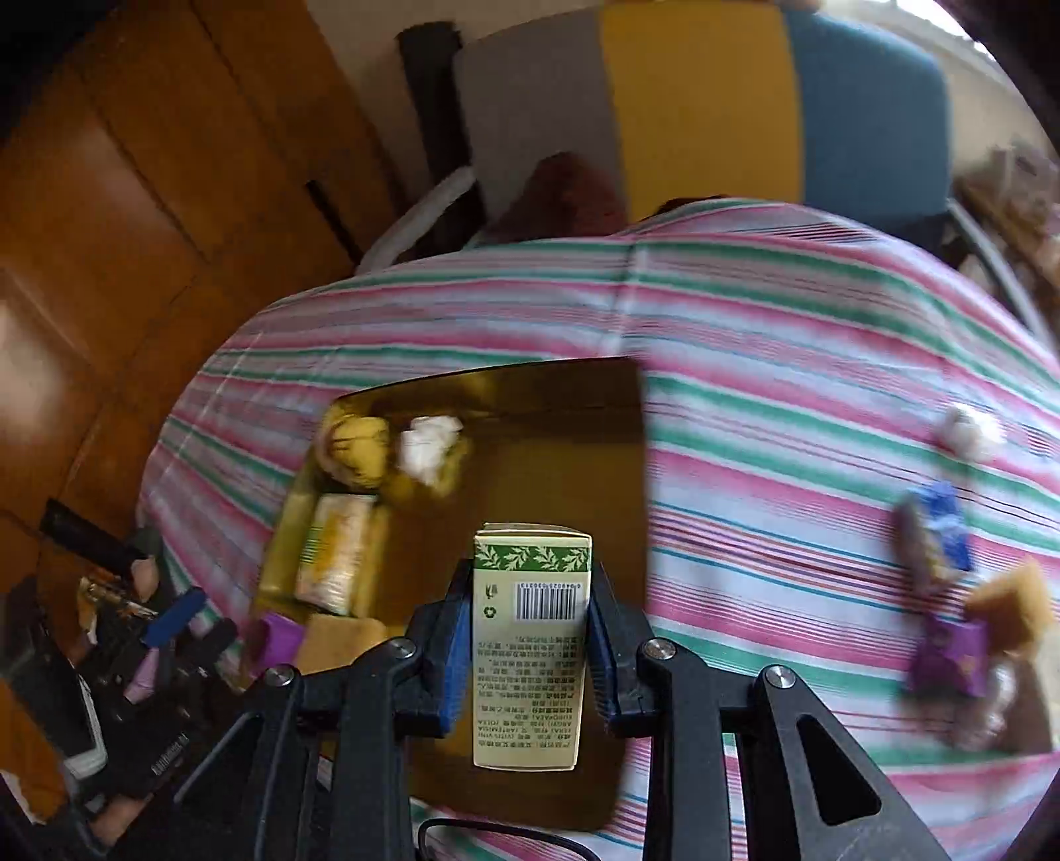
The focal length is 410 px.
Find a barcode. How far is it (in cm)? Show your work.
Pixel: (538, 602)
Endpoints: (516, 602), (577, 602)
Apparent span = 577 - 516 = 61 px
Physical span ~ 1.6 cm
Distance from the camera = focal length * physical span / apparent span = 410 * 1.6 / 61 = 10.8 cm
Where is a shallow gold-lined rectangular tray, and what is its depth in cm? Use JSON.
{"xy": [554, 434], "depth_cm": 30.9}
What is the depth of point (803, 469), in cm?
23.9
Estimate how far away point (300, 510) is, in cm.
30.6
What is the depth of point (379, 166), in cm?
107.2
